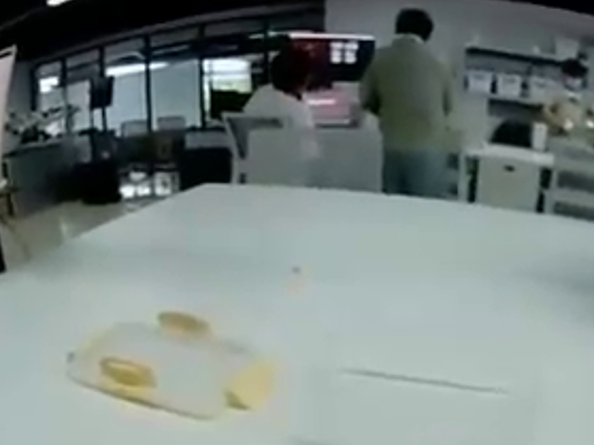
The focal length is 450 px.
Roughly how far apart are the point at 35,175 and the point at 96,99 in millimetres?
1206

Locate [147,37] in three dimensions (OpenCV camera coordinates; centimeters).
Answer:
(-202.3, -265.4, 568.7)

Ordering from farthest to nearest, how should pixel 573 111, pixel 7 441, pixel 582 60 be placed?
pixel 582 60, pixel 573 111, pixel 7 441

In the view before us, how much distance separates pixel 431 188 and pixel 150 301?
2364 millimetres

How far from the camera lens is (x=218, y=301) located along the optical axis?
541 mm

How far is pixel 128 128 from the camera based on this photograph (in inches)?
219.73

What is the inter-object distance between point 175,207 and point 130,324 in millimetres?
612

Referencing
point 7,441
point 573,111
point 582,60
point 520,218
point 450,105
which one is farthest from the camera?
point 582,60

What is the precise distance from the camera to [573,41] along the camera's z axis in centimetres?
458.0

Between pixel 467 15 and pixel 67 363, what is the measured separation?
589.2cm

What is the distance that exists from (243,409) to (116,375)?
11.6cm

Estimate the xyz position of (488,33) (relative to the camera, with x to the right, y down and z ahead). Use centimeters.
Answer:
(233.0, -247.6, 495.8)

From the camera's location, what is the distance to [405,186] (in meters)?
2.67

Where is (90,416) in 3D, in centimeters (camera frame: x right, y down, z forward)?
(-17.5, 15.5, 32.3)

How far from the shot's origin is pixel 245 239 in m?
0.79

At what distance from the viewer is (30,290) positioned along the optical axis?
1.931 feet

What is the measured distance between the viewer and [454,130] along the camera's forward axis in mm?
2634

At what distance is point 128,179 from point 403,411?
534.6cm

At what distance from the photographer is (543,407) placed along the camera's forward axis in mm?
324

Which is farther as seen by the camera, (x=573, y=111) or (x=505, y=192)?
(x=573, y=111)

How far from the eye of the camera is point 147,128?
561.6cm

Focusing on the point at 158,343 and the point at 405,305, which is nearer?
the point at 158,343

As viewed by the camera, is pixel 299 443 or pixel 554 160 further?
pixel 554 160
